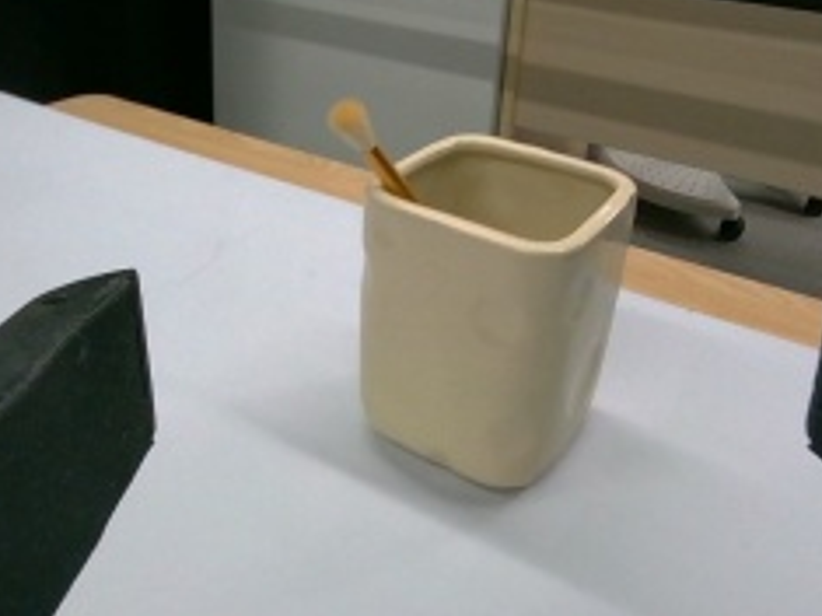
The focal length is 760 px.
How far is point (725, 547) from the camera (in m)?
0.27
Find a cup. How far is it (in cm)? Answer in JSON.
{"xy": [491, 306], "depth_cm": 24.3}
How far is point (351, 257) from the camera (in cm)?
44.4
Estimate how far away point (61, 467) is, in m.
0.07
